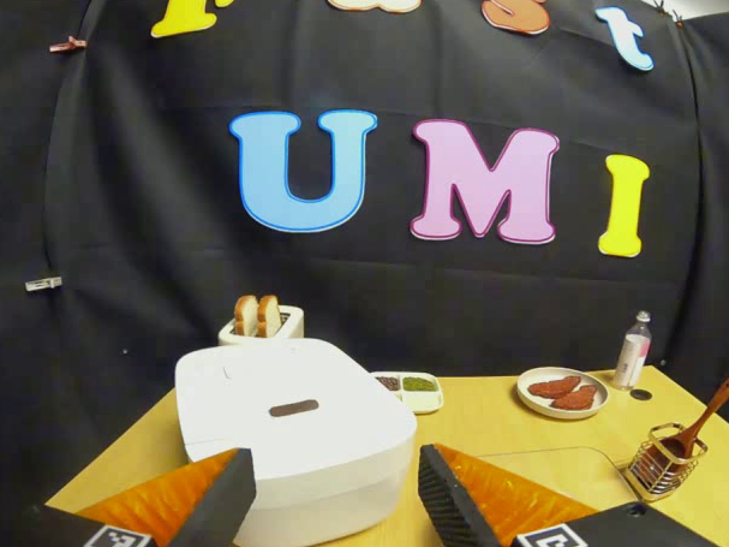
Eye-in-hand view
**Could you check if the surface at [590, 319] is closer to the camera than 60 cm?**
nope

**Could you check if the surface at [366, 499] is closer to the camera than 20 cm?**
nope

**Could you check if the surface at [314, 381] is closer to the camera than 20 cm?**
nope

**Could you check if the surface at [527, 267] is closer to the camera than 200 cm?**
yep

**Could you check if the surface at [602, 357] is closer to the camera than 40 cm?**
nope

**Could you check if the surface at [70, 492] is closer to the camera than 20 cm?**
nope

